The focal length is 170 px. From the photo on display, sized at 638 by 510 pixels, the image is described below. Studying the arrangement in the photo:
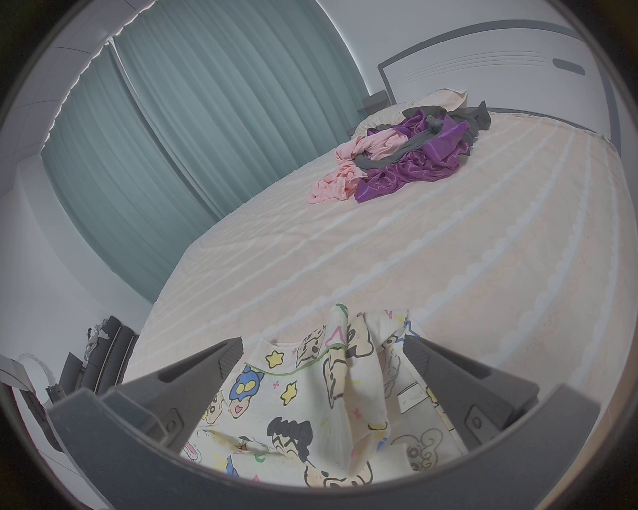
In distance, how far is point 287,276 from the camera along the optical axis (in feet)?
0.953

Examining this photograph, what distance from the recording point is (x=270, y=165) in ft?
4.364

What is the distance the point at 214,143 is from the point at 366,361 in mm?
1637

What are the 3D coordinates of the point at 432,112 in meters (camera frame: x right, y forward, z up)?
(0.335, 0.354, 0.422)

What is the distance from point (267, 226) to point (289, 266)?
0.867ft

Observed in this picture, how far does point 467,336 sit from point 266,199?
0.899 metres

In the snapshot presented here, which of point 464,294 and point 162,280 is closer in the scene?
point 464,294

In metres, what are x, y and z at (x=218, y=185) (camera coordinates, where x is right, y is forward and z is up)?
(-0.849, 1.280, 0.600)

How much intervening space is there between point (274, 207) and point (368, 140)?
40.4cm

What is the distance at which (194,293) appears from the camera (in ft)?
1.454

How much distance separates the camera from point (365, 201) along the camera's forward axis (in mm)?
348

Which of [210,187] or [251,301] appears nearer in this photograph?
[251,301]

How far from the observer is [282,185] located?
91.4cm

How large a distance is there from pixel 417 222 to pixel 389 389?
219 millimetres

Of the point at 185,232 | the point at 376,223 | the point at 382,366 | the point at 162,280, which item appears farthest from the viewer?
the point at 162,280

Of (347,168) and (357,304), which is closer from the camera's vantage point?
(357,304)

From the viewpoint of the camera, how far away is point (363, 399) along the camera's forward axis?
3.42 inches

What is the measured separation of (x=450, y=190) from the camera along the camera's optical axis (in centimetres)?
24.4

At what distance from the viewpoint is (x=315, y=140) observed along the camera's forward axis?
1321 millimetres

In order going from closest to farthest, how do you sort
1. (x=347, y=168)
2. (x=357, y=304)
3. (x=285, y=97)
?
1. (x=357, y=304)
2. (x=347, y=168)
3. (x=285, y=97)

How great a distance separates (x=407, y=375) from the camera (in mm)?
117

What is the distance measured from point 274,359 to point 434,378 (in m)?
0.164

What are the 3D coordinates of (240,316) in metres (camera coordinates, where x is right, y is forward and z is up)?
(-0.134, 0.273, -0.105)
